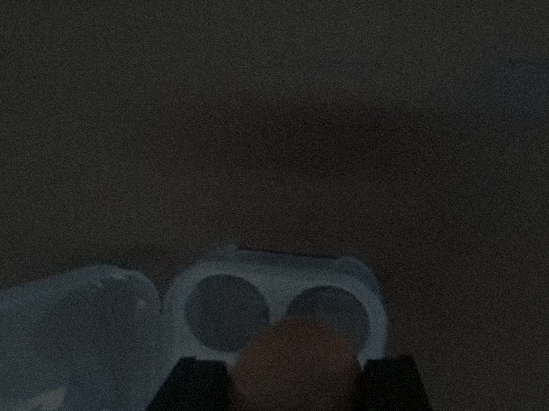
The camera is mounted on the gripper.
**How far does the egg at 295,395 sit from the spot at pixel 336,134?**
6.0 inches

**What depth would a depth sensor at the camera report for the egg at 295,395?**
4.8 inches

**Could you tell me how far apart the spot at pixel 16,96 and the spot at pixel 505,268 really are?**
10.1 inches

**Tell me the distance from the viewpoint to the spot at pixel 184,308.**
9.9 inches

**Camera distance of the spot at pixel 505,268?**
9.9 inches

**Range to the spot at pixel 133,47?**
10.0 inches

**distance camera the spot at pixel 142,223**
10.8 inches

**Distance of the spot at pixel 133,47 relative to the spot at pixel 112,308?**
4.8 inches

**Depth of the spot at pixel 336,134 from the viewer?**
9.8 inches

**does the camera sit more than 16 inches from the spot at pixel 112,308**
no

